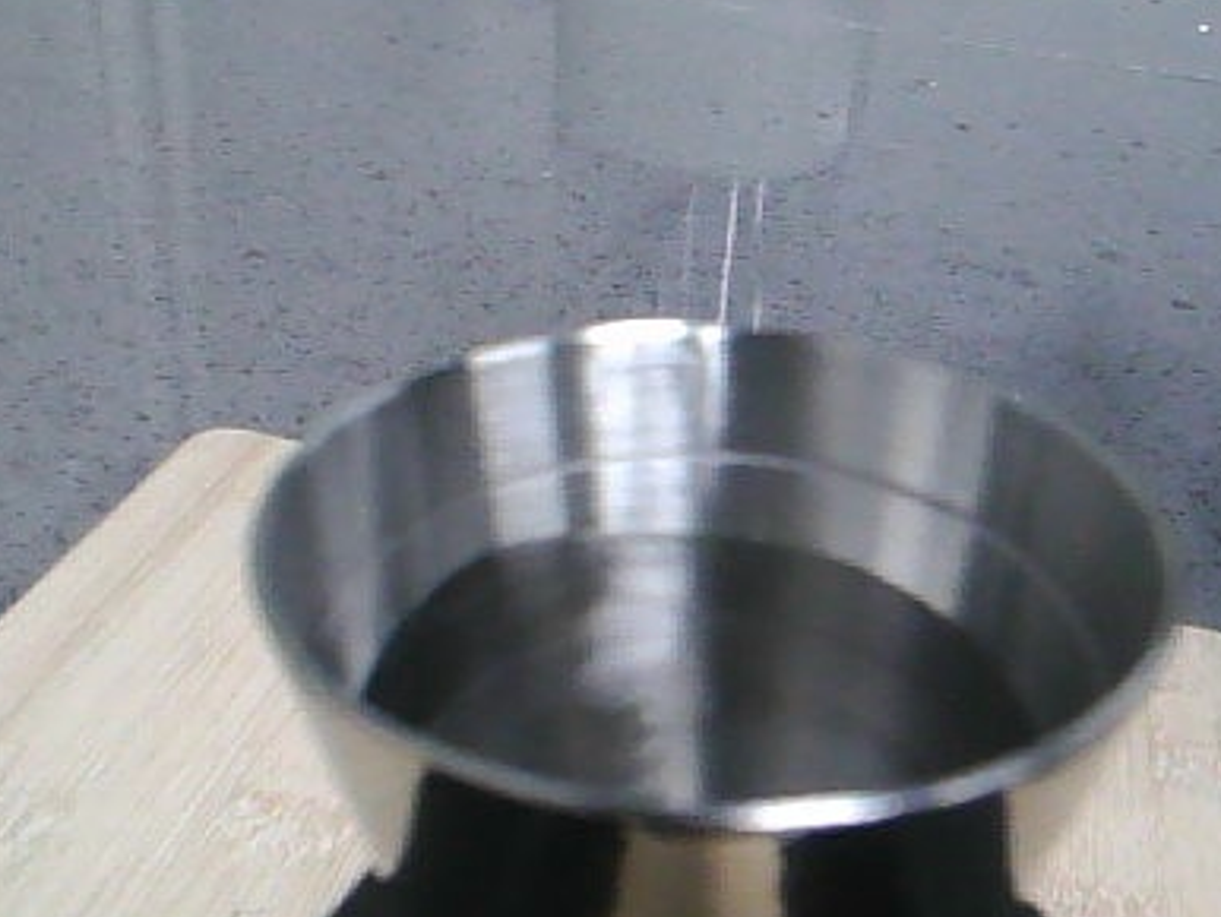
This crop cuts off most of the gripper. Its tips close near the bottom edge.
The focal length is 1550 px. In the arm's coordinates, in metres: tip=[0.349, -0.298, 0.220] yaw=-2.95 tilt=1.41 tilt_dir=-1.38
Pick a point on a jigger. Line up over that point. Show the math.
Jigger: pixel (703, 646)
Spot straight below the gripper: (682, 892)
Error right in the image ≈ 0.000 m
Error up in the image ≈ 0.001 m
Image right, in the arm's axes = (cos(yaw), sin(yaw)) = (cos(-2.95), sin(-2.95)) = (-0.982, -0.190)
Image up, in the arm's axes = (-sin(yaw), cos(yaw)) = (0.190, -0.982)
Move = error right · image right + error up · image up = 0.000 · (-0.982, -0.190) + 0.001 · (0.190, -0.982) = (0.000, -0.001) m
New position = tip + move = (0.349, -0.298) + (0.000, -0.001) = (0.349, -0.299) m
Length of the move = √(0.000² + (-0.001)²) = 0.001 m
Lined up before the move (within 0.02 m)? 0.001 < 0.02, so yes
